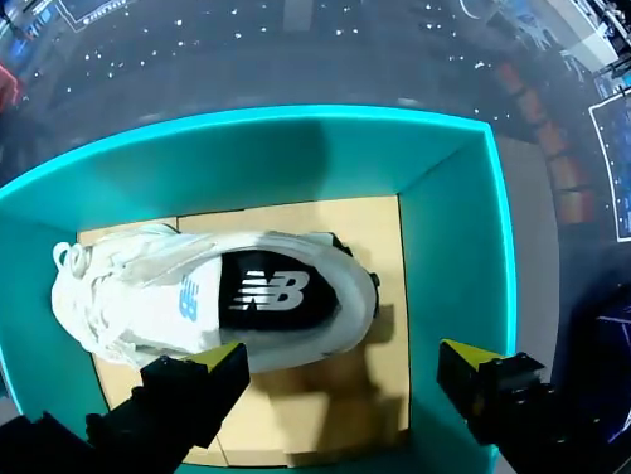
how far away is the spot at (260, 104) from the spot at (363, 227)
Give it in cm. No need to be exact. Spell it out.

seventeen centimetres

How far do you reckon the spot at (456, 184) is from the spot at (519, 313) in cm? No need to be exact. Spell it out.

twenty-five centimetres

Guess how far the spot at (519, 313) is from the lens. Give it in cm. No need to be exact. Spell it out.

twenty-six centimetres

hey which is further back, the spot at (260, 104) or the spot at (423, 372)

the spot at (260, 104)

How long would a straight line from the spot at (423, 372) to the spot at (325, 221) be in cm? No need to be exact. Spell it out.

seventeen centimetres

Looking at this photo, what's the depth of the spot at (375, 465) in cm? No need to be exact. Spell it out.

twenty centimetres

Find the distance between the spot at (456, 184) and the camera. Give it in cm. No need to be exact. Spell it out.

fifteen centimetres

